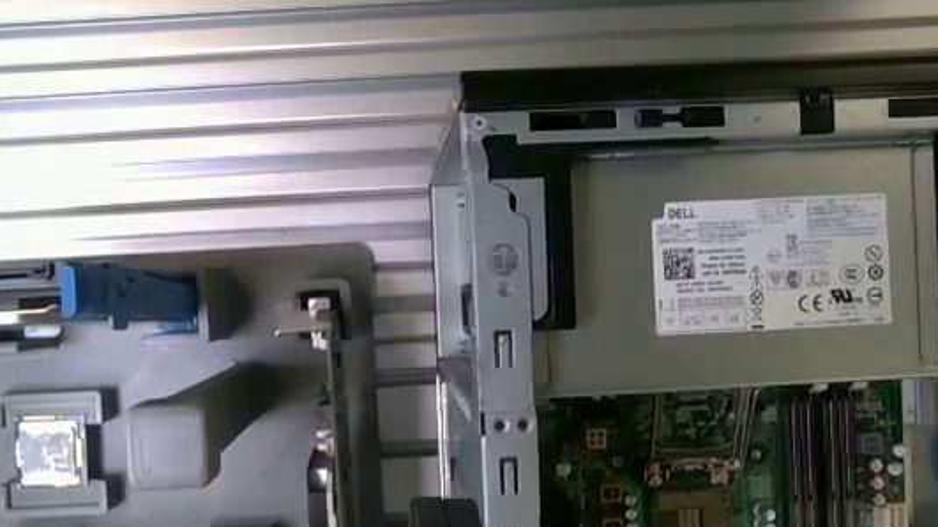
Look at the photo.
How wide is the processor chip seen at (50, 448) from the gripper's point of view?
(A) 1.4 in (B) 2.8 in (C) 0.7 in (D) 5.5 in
(A)
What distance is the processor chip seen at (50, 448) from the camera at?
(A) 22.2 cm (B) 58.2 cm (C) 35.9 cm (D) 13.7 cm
(C)
